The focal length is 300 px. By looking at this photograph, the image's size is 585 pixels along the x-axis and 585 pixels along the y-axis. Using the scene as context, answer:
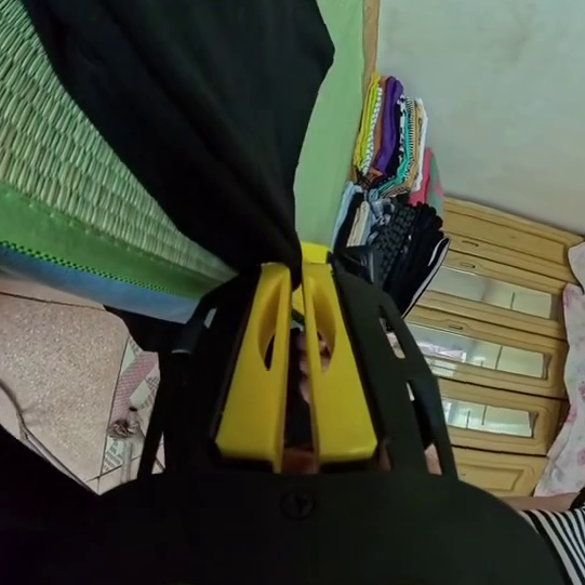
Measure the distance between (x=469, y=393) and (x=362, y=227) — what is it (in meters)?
1.47

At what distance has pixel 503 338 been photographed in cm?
170.0

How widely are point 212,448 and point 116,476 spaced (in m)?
1.54

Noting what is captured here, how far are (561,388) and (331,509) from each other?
2.50 metres

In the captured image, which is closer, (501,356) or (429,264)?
(429,264)

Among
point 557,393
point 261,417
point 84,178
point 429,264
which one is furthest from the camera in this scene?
point 557,393

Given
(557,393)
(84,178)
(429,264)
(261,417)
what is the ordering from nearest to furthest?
(261,417) → (84,178) → (429,264) → (557,393)

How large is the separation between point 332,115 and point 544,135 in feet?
4.13

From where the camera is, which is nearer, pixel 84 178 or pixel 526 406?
pixel 84 178

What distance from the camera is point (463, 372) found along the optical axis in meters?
1.73

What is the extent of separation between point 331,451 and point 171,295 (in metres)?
0.16

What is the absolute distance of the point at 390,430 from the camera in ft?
0.22

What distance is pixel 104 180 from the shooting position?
115 mm

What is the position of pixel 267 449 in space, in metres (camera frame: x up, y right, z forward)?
(-0.035, -0.006, 0.065)

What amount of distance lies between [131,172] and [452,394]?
6.719 feet

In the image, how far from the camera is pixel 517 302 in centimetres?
172.6

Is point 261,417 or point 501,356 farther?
point 501,356

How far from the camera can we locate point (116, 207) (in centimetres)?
12.6

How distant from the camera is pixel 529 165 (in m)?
1.26

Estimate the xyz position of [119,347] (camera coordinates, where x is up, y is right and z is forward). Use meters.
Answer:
(-0.204, -0.625, 1.007)

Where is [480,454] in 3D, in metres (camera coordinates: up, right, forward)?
(-1.054, 1.194, 1.600)

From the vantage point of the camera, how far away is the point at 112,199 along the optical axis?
0.12 m

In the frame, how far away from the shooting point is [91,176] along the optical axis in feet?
0.35
